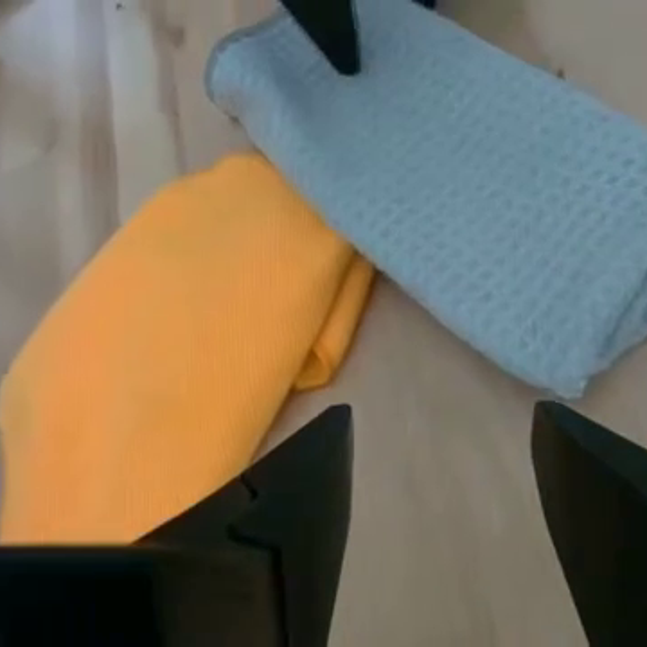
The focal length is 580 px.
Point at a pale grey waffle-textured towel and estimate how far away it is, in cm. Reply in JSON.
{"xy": [513, 198], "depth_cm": 21.6}
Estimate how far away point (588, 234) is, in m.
0.200
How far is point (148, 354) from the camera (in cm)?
26.6
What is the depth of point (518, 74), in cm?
23.5
